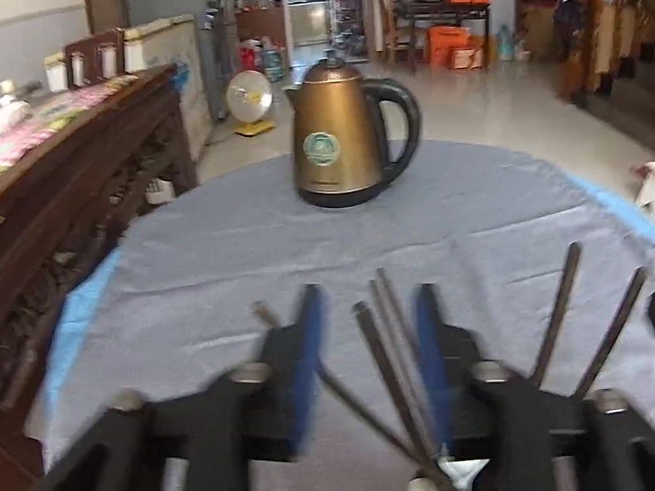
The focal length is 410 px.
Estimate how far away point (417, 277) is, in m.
0.488
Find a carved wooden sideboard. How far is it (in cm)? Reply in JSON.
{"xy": [37, 216], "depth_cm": 39.6}
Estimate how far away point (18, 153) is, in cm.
42.0
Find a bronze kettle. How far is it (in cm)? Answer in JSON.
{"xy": [343, 143], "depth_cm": 60.4}
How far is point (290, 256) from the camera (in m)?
0.538
